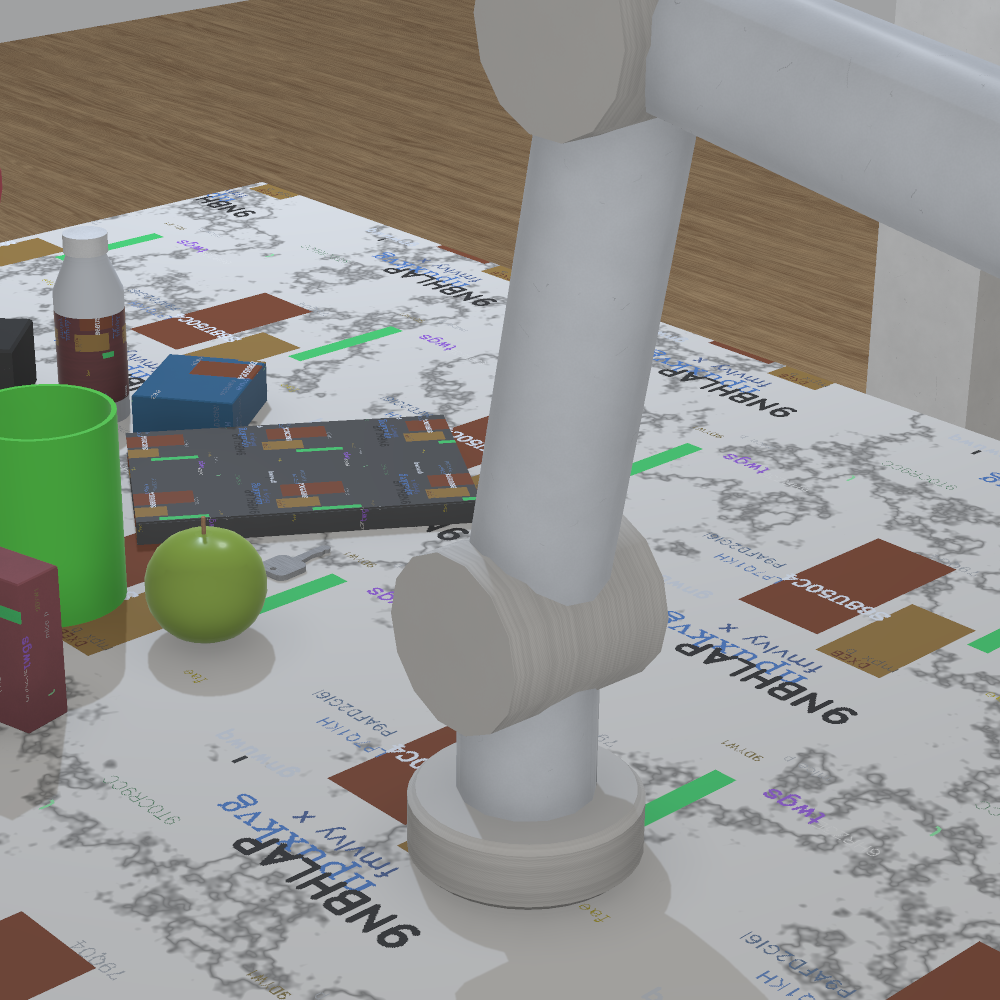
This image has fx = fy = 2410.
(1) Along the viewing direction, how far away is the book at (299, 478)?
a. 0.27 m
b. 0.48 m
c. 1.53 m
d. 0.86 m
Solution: c.
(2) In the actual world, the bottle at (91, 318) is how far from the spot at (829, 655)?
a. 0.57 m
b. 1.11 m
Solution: a.
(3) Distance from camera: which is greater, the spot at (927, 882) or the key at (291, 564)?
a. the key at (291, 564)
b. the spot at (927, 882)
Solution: a.
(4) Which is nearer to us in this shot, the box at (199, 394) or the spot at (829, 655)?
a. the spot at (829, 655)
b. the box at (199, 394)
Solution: a.
